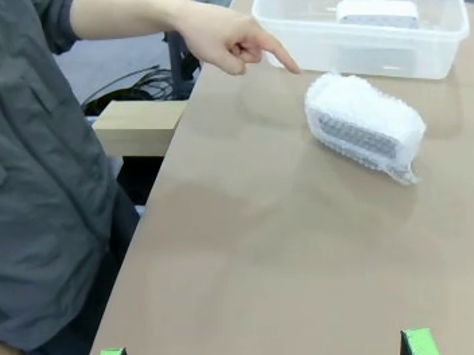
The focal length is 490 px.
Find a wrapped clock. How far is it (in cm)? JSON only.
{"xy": [365, 125], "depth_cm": 57.3}
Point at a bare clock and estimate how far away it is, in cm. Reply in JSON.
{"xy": [377, 12], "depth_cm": 72.7}
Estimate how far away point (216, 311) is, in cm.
52.5
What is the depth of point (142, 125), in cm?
171.7
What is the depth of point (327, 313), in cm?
51.1
